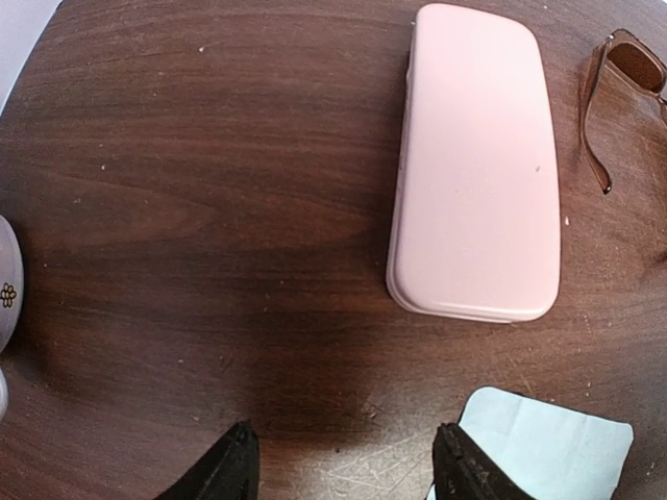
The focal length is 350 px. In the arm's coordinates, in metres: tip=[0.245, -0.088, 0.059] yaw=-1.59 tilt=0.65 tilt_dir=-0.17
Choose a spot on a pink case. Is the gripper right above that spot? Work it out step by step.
Pink case: pixel (475, 249)
Spot straight below the gripper: (332, 408)
Offset right in the image ≈ 0.051 m
Offset up in the image ≈ 0.063 m
Image right, in the arm's axes = (cos(yaw), sin(yaw)) = (cos(-1.59), sin(-1.59)) = (-0.019, -1.000)
Image up, in the arm's axes = (-sin(yaw), cos(yaw)) = (1.000, -0.019)
Move = offset right * image right + offset up * image up = 0.051 * (-0.019, -1.000) + 0.063 * (1.000, -0.019) = (0.062, -0.052) m
Target = tip + move = (0.245, -0.088) + (0.062, -0.052) = (0.307, -0.140) m
Distance to move = sqrt(0.062^2 + (-0.052)^2) = 0.081 m
Lined up (within 0.02 m)? 0.081 >= 0.02, so no
